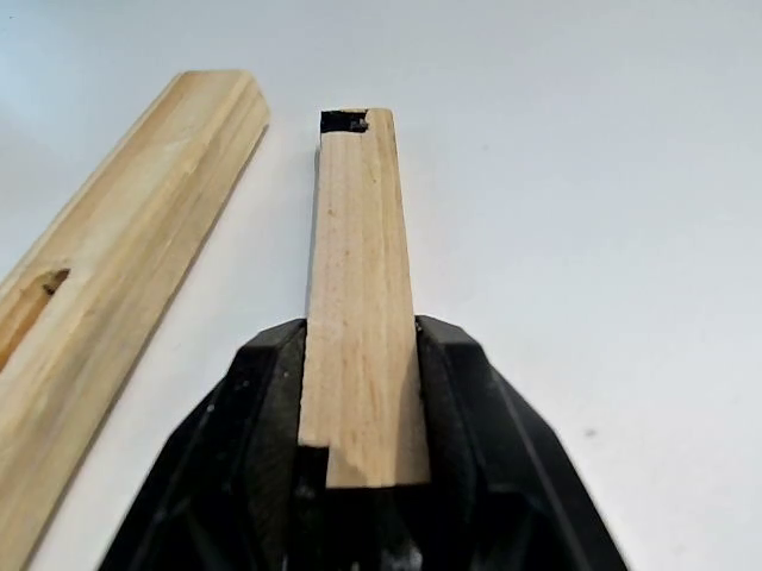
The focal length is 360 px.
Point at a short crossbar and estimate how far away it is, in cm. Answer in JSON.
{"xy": [358, 280], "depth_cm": 9.7}
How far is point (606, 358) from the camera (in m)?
0.097
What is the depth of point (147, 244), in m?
0.105
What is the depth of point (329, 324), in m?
0.091
